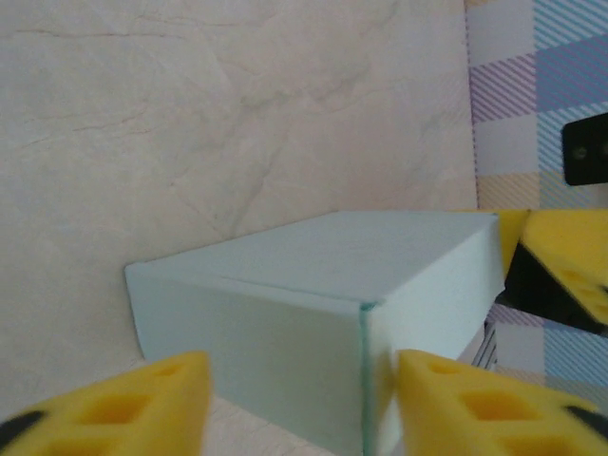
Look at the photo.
lens-to-point (33, 153) distance: 12.1cm
closer one (point (90, 89), point (575, 394)): point (90, 89)
point (421, 161) or point (177, 350) nearer camera: point (177, 350)
